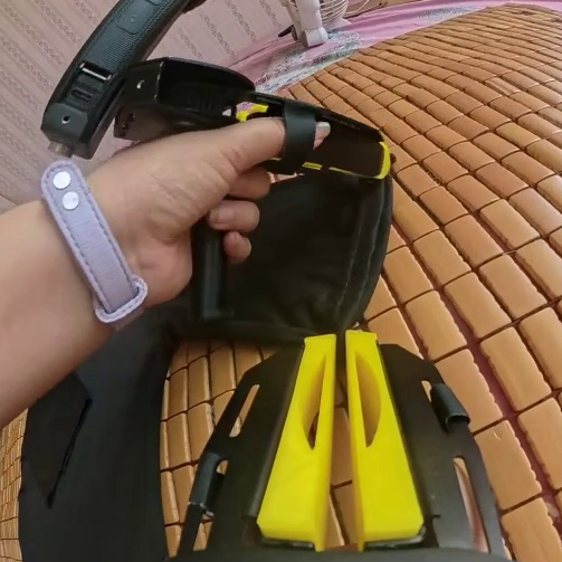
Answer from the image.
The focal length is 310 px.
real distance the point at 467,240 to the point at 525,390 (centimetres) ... 10.8
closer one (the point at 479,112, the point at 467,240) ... point at 467,240
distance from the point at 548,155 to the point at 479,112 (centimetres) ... 10.1
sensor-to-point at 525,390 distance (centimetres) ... 12.0
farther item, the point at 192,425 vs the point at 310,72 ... point at 310,72
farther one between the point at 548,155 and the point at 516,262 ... point at 548,155
